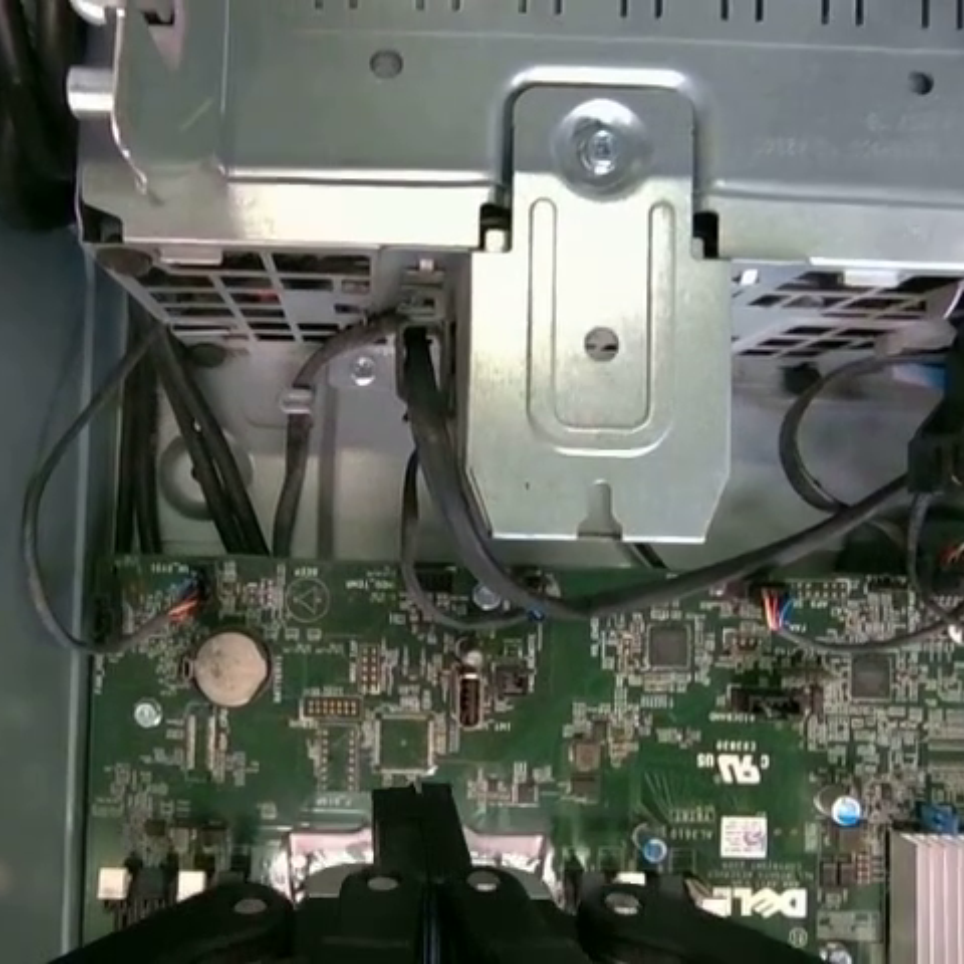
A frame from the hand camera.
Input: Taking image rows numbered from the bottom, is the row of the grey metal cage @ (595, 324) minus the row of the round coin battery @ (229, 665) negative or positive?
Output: positive
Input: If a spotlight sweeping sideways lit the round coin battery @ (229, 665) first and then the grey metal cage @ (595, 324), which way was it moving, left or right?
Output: right
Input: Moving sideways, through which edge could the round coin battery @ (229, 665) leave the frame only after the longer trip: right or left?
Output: right
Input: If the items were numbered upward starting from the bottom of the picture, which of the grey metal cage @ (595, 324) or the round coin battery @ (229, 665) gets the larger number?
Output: the grey metal cage
